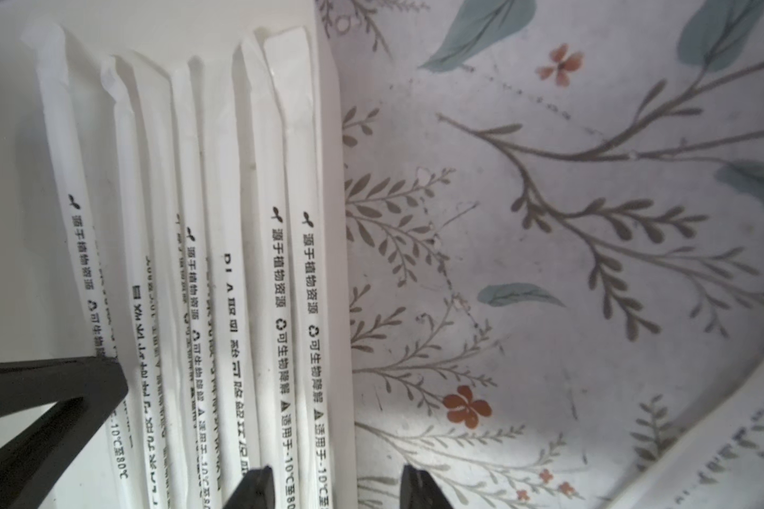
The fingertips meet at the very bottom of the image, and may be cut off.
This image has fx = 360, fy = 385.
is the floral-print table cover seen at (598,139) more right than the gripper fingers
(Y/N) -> Y
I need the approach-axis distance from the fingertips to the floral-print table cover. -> approx. 1.9 inches
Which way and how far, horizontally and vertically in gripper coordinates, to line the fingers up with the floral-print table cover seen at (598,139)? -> 3.0 inches right and 3.1 inches up
